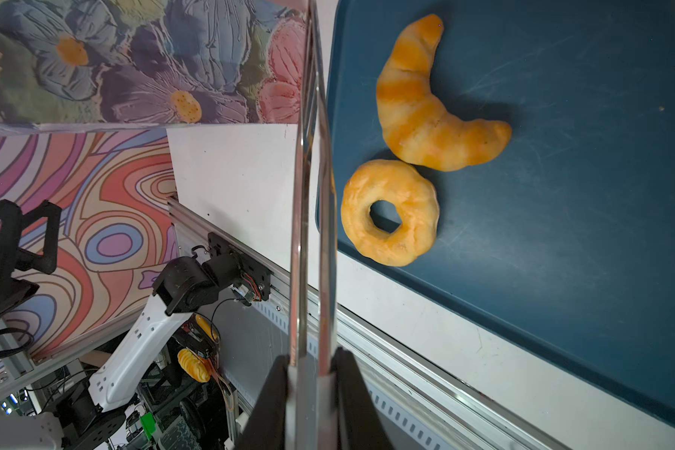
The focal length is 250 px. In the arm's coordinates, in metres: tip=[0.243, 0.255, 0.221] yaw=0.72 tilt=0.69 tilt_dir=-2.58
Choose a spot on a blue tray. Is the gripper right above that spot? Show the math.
Blue tray: pixel (553, 259)
Going straight down, the gripper lands at: (448, 219)
Offset right in the picture ≈ 0.080 m
Offset up in the picture ≈ -0.014 m
Picture right, in the arm's axes = (cos(yaw), sin(yaw)) = (cos(0.72), sin(0.72)) = (0.752, 0.659)
Picture up, in the arm's axes = (-sin(yaw), cos(yaw)) = (-0.659, 0.752)
Move = offset right · picture right + offset up · picture up = 0.080 · (0.752, 0.659) + (-0.014) · (-0.659, 0.752) = (0.069, 0.042) m
Goal = tip + move = (0.243, 0.255) + (0.069, 0.042) = (0.312, 0.297) m
Distance to move = √(0.069² + 0.042²) = 0.081 m
Lined up (within 0.02 m)? 0.081 ≥ 0.02, so no
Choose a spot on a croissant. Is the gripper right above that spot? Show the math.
Croissant: pixel (428, 137)
Going straight down, the gripper lands at: (448, 219)
Offset right in the picture ≈ -0.018 m
Offset up in the picture ≈ 0.072 m
Picture right, in the arm's axes = (cos(yaw), sin(yaw)) = (cos(0.72), sin(0.72)) = (0.752, 0.659)
Picture up, in the arm's axes = (-sin(yaw), cos(yaw)) = (-0.659, 0.752)
Move = offset right · picture right + offset up · picture up = -0.018 · (0.752, 0.659) + 0.072 · (-0.659, 0.752) = (-0.061, 0.042) m
Goal = tip + move = (0.243, 0.255) + (-0.061, 0.042) = (0.182, 0.297) m
Distance to move = √((-0.061)² + 0.042²) = 0.074 m
Lined up (within 0.02 m)? 0.074 ≥ 0.02, so no
